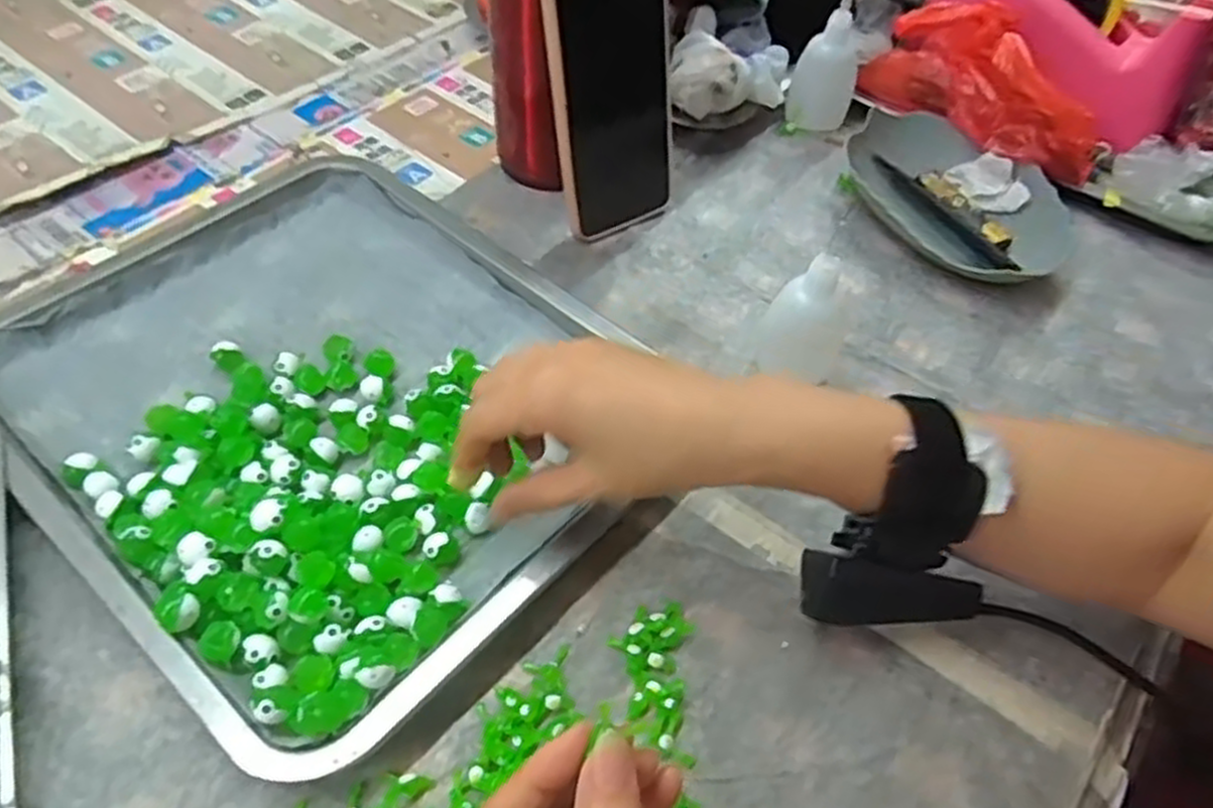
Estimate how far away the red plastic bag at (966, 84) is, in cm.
55.3
